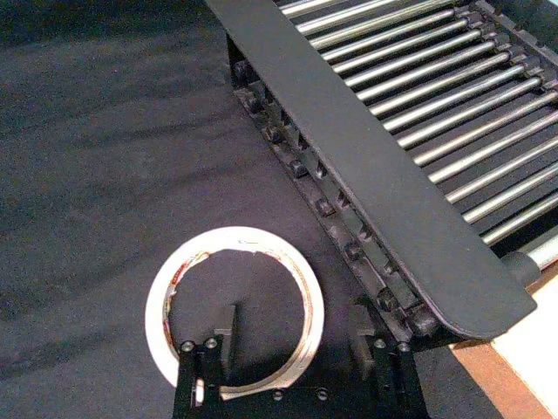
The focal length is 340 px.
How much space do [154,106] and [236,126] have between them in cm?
6.5

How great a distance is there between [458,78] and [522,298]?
0.706 feet

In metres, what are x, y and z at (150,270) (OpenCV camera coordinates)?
(-0.075, 0.032, 0.196)

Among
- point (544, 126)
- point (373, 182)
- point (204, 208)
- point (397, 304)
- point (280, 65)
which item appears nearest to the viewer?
point (373, 182)

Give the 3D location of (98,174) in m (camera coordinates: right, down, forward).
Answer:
(-0.121, -0.027, 0.226)

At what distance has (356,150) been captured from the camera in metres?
0.13

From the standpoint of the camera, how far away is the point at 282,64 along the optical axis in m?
0.16

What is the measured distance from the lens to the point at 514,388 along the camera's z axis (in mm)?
152

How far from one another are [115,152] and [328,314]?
0.578 ft

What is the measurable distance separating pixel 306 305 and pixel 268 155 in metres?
0.10

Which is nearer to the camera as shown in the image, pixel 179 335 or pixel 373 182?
pixel 373 182

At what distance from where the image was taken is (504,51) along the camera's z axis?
0.28 meters

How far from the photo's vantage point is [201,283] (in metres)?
0.19

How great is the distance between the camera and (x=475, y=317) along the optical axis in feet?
0.34

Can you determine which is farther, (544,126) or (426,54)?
(426,54)

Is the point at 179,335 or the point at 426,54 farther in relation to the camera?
the point at 426,54

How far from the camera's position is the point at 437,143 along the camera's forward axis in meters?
0.24

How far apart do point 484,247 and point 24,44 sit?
36.3 centimetres

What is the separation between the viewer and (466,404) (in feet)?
0.56

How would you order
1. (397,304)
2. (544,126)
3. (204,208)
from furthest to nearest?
(544,126) → (204,208) → (397,304)

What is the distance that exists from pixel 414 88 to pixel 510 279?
0.620ft

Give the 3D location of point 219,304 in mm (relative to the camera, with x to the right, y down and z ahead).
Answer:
(-34, 49, 187)

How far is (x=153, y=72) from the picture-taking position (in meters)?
0.27
